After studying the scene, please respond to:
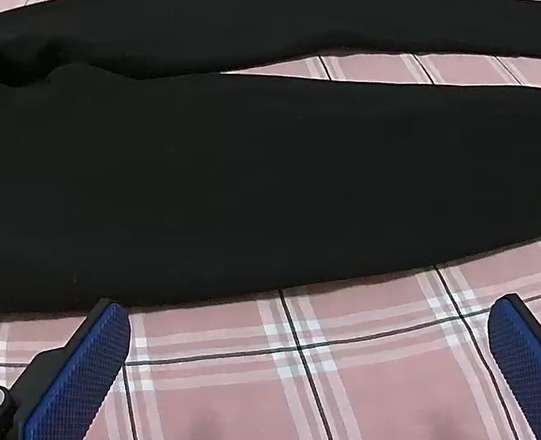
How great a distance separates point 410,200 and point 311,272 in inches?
2.72

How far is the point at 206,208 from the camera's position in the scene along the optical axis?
0.746 ft

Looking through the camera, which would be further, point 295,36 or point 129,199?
point 295,36

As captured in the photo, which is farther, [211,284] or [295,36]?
[295,36]

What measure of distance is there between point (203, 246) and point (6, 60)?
24.3cm

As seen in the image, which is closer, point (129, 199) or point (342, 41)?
point (129, 199)

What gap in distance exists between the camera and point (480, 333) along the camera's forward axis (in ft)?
0.591

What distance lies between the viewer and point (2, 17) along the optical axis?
15.80 inches

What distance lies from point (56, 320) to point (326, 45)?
268mm

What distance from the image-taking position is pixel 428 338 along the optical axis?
0.181 metres

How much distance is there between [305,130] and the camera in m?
0.261

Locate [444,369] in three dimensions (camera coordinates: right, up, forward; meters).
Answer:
(0.073, -0.066, 0.172)

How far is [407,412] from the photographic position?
0.162 m

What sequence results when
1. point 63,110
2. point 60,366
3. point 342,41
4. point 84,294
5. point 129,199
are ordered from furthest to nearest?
1. point 342,41
2. point 63,110
3. point 129,199
4. point 84,294
5. point 60,366

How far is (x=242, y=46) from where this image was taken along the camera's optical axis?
0.321 m

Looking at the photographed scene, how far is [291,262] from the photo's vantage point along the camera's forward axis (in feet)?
0.681

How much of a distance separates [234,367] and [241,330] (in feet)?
0.058

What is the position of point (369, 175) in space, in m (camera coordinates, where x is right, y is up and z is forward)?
(0.055, 0.024, 0.239)

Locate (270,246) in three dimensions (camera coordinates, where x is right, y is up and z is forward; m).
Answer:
(0.000, -0.013, 0.213)

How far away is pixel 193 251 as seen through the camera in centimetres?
21.2

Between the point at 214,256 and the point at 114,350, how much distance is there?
10.8 centimetres

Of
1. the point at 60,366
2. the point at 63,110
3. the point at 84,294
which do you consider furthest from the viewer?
the point at 63,110

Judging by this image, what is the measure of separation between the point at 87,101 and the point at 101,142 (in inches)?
1.87
